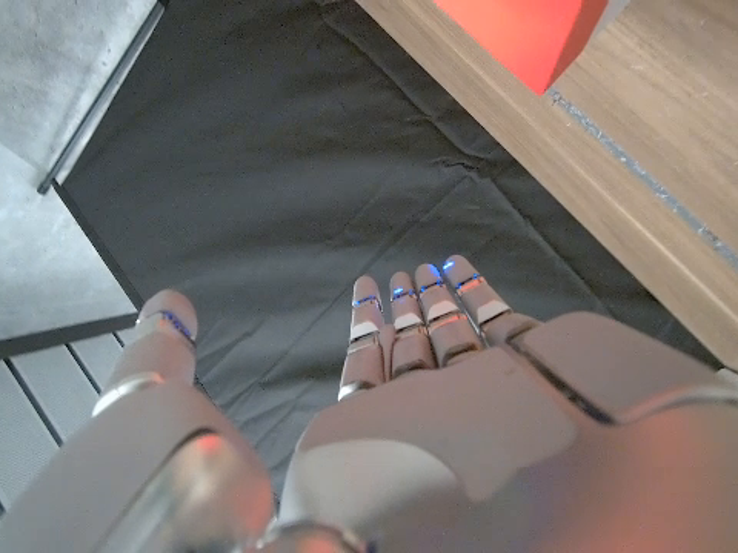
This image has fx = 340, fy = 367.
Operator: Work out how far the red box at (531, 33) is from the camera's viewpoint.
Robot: 13.0 centimetres.
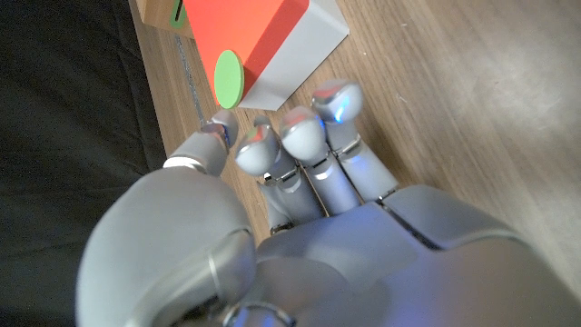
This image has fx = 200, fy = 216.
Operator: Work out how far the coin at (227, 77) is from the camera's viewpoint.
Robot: 18.3 centimetres.
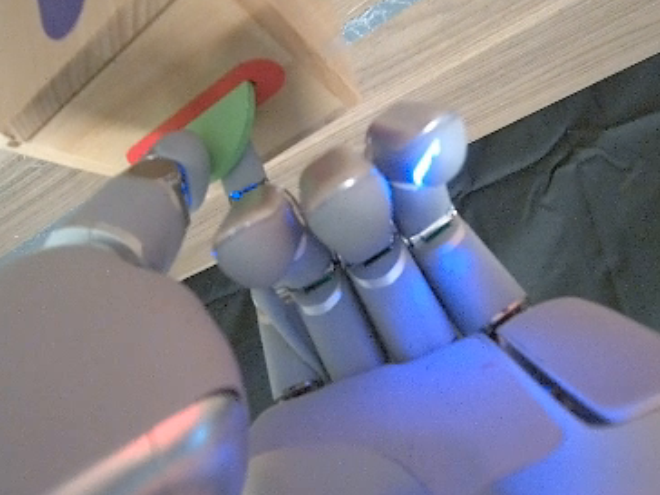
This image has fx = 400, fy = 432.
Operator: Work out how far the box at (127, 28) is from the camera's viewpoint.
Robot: 10.9 centimetres.
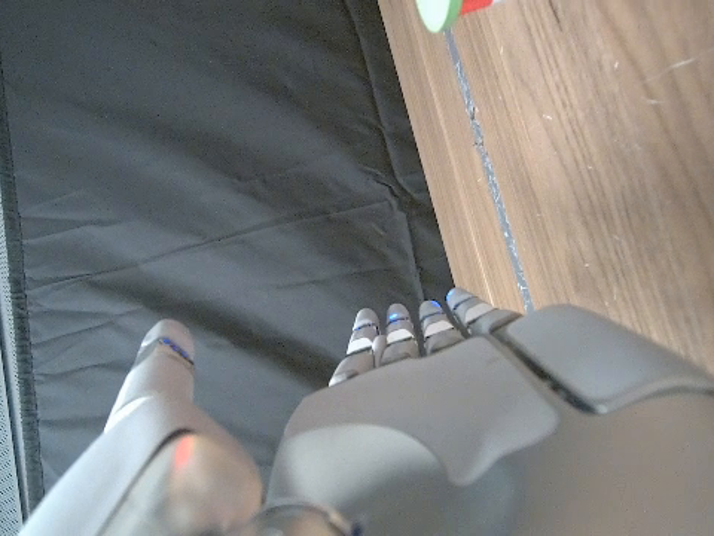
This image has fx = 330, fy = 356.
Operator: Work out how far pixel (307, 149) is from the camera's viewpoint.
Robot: 62.1 centimetres.
